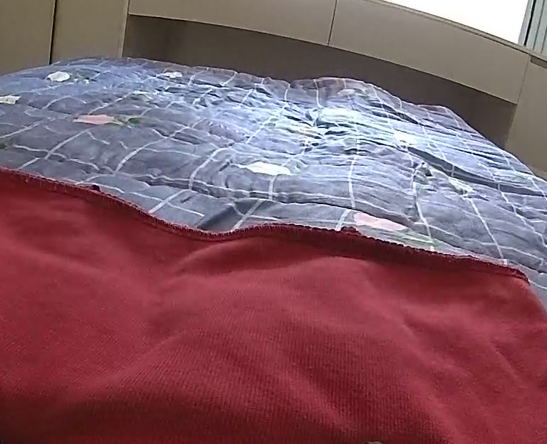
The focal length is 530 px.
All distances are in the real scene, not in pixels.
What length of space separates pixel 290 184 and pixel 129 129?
0.211m

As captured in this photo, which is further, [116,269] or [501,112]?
[501,112]

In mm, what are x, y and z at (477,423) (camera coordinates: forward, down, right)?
(179, 71, 79)

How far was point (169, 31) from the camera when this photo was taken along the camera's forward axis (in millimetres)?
2027

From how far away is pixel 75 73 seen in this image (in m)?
0.913

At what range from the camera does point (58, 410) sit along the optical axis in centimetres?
13.9

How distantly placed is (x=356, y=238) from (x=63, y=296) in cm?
16.4

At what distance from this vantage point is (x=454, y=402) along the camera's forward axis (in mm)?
188

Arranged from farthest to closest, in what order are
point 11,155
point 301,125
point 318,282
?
point 301,125, point 11,155, point 318,282

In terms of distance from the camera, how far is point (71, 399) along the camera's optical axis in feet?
0.474

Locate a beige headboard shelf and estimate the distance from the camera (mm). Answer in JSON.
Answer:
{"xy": [318, 9], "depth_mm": 1694}

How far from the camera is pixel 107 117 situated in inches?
24.23

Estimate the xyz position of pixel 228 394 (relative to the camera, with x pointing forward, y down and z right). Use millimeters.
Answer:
(157, 53, -13)

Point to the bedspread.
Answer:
(318,130)

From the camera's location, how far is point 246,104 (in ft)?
2.984

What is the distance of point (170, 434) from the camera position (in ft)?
0.462

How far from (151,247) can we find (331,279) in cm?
10.3

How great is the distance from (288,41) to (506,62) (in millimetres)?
776

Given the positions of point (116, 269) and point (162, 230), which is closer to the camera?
point (116, 269)
